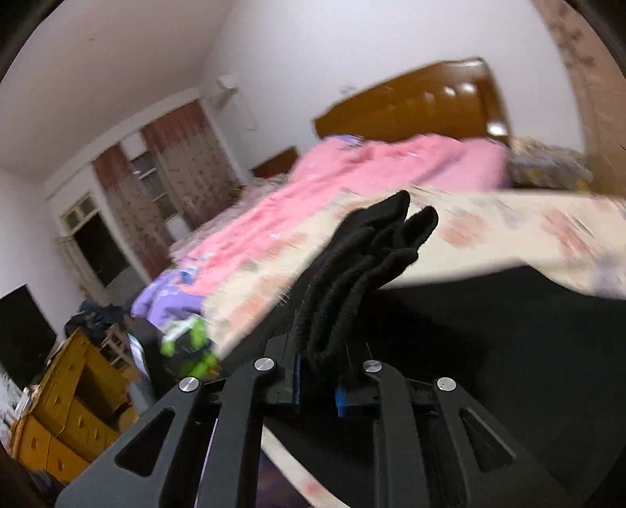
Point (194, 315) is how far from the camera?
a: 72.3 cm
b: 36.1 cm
a
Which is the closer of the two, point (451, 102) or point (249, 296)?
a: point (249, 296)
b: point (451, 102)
a
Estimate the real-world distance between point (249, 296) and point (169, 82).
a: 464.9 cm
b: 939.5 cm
a
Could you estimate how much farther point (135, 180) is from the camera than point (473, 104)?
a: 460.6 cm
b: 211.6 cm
b
